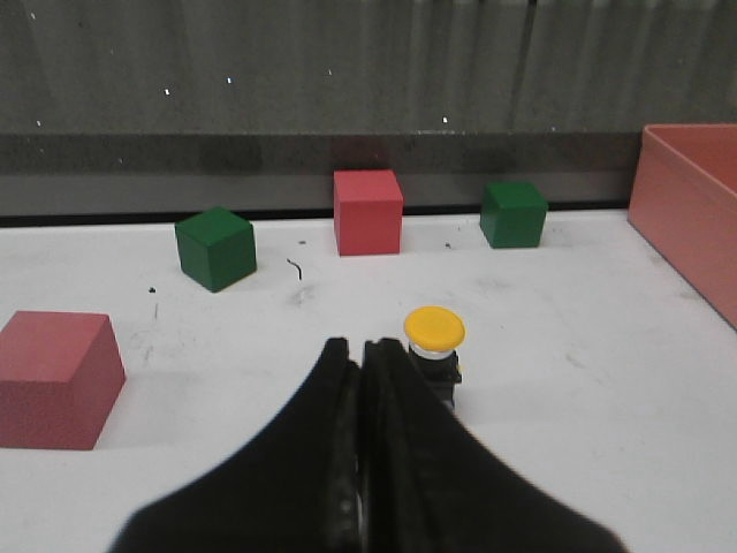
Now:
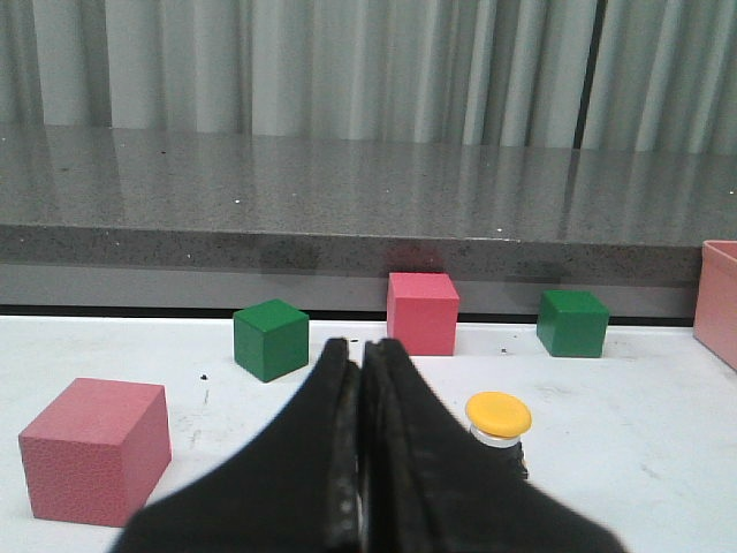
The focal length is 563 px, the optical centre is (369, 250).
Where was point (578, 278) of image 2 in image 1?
[522, 168]
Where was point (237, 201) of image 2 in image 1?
[168, 91]
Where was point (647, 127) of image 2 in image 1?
out of view
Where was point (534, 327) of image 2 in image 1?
[478, 218]
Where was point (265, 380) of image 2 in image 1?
[214, 290]
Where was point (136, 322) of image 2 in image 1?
[74, 230]
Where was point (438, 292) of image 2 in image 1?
[383, 192]
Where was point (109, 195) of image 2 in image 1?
[23, 88]
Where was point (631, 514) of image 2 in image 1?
[552, 402]
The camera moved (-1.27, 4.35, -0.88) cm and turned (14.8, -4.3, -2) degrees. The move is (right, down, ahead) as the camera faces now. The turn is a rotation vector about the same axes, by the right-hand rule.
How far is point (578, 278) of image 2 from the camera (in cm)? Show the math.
Match in image 1: (522, 168)
Lens distortion: small
Corrected for the turn = (522, 168) rotated by (-14.8, 4.3, 2) degrees = (568, 320)
Disparity in y = 320 - 278 = 42 px
Pixels from centre = 320 - 250 = 70 px
Depth = (focal length * move down - pixels from centre * move ahead) / disparity = (563 * 4.35 - 70 * (-0.88)) / 42 = (2449.05 - (-61.6)) / 42 = 2510.65 / 42 = 59.8 cm
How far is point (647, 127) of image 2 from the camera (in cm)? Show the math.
Match in image 1: out of view, so can't triangulate
Depth by eye ~ 118.5 cm
